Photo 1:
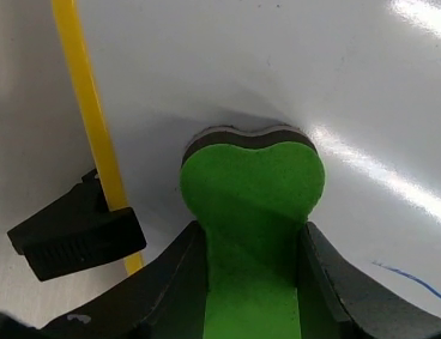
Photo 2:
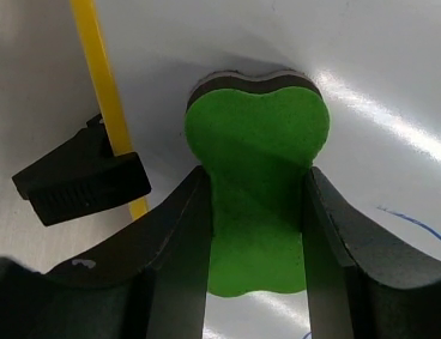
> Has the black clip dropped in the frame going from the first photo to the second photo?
no
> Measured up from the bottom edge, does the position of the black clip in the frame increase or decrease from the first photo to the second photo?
increase
